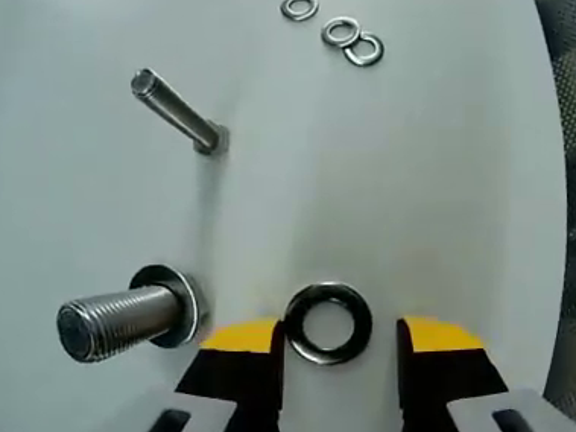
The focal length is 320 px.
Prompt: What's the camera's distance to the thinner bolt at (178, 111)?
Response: Looks like 10.3 cm.

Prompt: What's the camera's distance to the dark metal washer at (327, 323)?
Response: Looks like 13.0 cm.

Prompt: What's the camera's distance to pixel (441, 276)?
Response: Looks like 12.4 cm.

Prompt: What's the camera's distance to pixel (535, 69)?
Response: Looks like 12.0 cm.

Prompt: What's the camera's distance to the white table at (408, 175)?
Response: Looks like 12.9 cm.

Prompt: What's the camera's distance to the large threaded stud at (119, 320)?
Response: Looks like 8.7 cm.

